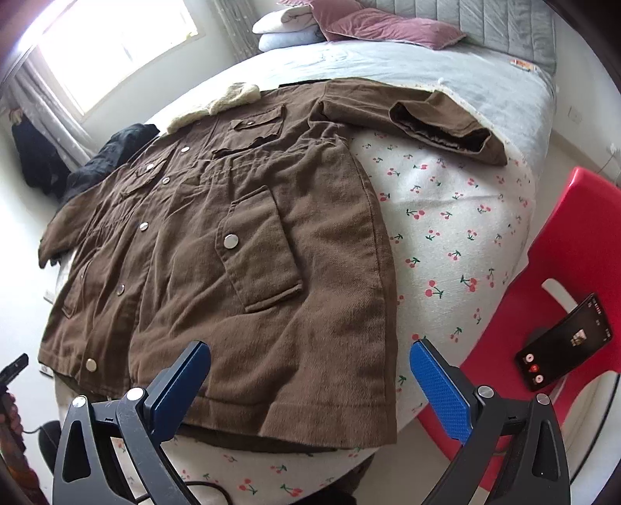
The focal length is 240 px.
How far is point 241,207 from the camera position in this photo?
0.25m

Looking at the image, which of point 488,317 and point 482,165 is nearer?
point 488,317

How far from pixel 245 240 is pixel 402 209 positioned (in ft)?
0.51

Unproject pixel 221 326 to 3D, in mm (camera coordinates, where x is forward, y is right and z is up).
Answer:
(183, -74, -45)

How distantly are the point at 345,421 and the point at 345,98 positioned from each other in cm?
41.3

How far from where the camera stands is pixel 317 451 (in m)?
0.13

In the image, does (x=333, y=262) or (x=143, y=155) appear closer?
(x=333, y=262)

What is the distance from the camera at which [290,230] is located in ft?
0.71

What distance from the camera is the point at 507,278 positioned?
0.17 meters

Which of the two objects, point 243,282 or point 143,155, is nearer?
point 243,282

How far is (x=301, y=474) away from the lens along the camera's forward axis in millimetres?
125

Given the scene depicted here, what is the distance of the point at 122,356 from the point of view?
0.630 ft

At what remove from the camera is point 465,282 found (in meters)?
0.17

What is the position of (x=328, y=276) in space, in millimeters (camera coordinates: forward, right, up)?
(180, 13, -4)

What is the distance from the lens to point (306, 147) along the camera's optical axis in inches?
10.42

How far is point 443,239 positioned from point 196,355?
0.21 m

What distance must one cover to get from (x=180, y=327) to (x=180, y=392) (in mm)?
138

